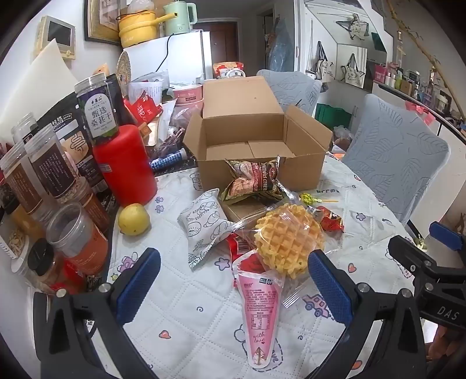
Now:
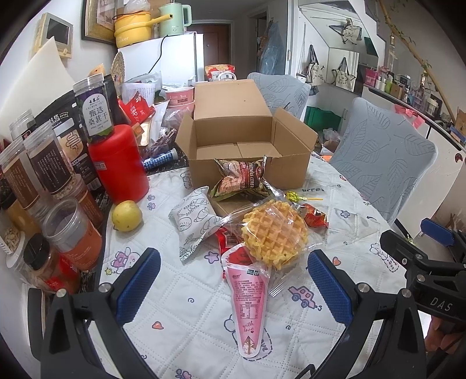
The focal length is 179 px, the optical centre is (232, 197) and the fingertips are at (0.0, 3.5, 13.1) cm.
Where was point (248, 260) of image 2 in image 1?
[260, 268]
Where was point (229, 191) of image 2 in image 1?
[241, 194]
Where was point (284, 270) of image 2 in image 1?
[298, 280]
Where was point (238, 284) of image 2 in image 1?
[250, 293]
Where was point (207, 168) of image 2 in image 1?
[217, 168]
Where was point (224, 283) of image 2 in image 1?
[235, 292]
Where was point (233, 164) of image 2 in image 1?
[245, 165]
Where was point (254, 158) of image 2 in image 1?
[267, 159]
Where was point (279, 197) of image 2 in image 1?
[293, 200]
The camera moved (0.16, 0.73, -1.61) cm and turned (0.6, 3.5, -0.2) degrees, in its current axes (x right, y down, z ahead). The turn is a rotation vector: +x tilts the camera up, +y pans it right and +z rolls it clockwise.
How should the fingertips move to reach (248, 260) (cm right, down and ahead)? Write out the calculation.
In image 1: (260, 268)
Lens distortion: too large to triangulate
Depth by eye: about 22.8 cm
Right of the camera: about 2.2 cm
Down from the camera: about 8.4 cm
Offset = (right, down, depth) - fingertips = (2.2, 8.4, 22.8) - (0.0, 3.5, 13.1) = (2.2, 4.9, 9.7) cm
If I closed now, would that point be between the fingertips? no
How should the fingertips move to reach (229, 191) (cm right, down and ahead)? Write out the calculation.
In image 1: (241, 194)
Lens distortion: small
With the camera's turn undone = (241, 194) rotated by (-0.6, -3.5, 0.2) degrees = (230, 196)
Parallax in y = 196 - 191 = 5 px, too small to triangulate
Depth by eye: about 26.6 cm
Right of the camera = (x - centre x) * depth / focal length = (229 - 232) * 26.6 / 179 = -0.4 cm
Down from the camera = (y - centre y) * depth / focal length = (191 - 197) * 26.6 / 179 = -0.9 cm
Offset = (right, down, depth) - fingertips = (-0.4, -0.9, 26.6) - (0.0, 3.5, 13.1) = (-0.4, -4.4, 13.5) cm
If I closed now, would that point be between the fingertips? no
